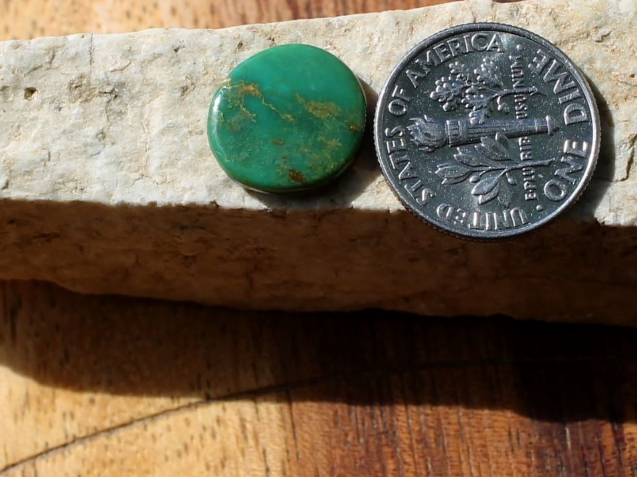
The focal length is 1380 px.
From this vantage point, how far off is the round green stone? Reply in plain English.
Answer: The round green stone lies at roughly 10.9 centimetres from the camera.
Could you estimate how far the surface at <595, 138> is from the camera? Reply in plain English.
Answer: Seen from the camera, the surface at <595, 138> lies at a depth of 10.6 centimetres.
From where this photo was taken, how far away is the surface at <175, 380>? Reply in plain English.
Answer: The surface at <175, 380> is at a depth of 13.0 centimetres.
What's the distance to the surface at <184, 45> from the camera position? Reply in plain English.
Answer: Relative to the camera, the surface at <184, 45> sits at a depth of 11.5 centimetres.
